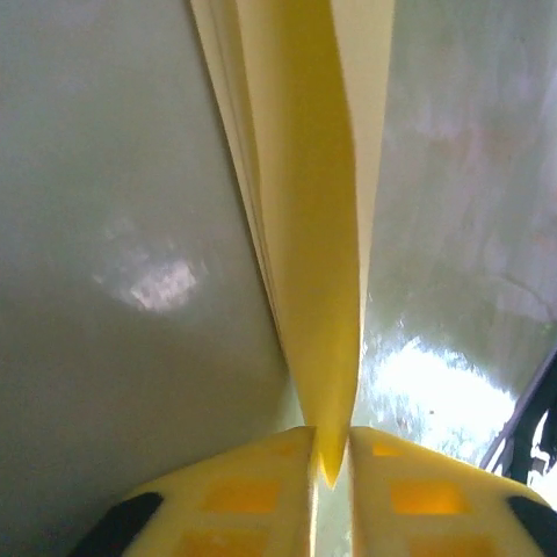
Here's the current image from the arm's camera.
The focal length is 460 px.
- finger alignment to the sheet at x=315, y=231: 0.1 inches left; 1.6 inches up
